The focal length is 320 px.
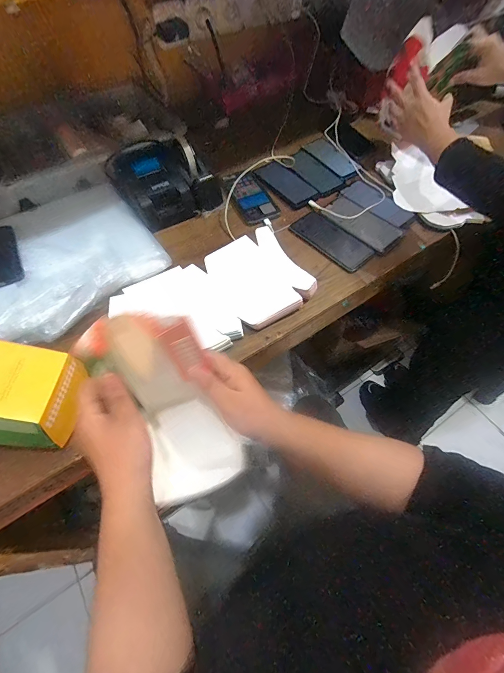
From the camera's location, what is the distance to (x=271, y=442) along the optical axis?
0.34m

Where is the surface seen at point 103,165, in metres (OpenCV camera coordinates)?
(-0.304, -0.349, 0.651)

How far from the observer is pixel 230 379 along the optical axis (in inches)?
13.54

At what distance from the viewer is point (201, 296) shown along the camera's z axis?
55.1 cm

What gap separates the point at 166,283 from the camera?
0.56m

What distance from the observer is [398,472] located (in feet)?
1.18

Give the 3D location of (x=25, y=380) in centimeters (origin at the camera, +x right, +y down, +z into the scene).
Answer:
(-27.1, 5.2, 38.0)

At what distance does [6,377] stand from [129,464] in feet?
0.65

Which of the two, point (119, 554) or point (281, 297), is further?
point (281, 297)

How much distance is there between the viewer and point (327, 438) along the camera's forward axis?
36.7 cm

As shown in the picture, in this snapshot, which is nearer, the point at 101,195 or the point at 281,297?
the point at 281,297

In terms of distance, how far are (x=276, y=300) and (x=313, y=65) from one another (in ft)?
2.08

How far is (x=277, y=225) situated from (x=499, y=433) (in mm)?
1106

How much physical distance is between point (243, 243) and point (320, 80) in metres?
0.50

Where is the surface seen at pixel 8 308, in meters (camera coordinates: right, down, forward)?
(-0.394, -0.045, 0.514)

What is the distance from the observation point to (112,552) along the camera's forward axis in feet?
0.93

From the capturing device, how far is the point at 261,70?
770 mm

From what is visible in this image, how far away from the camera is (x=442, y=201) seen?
693mm

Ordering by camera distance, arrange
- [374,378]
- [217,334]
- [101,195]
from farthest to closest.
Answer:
[374,378]
[101,195]
[217,334]

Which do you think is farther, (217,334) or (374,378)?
(374,378)

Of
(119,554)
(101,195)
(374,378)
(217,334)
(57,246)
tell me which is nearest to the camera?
(119,554)

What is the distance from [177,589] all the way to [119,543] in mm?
78

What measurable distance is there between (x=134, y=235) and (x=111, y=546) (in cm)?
52.3
